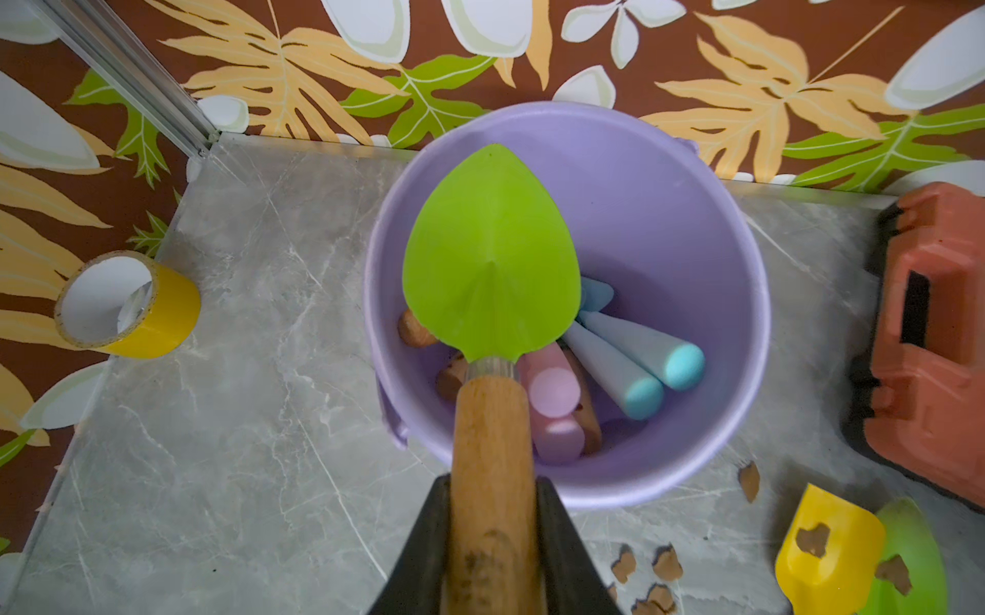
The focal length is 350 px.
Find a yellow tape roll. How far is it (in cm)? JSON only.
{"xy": [128, 306], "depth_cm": 33.9}
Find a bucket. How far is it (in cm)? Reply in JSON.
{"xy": [662, 236], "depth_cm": 22.5}
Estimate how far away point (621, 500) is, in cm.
14.5
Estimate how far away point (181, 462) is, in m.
0.315
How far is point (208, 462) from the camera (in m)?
0.315
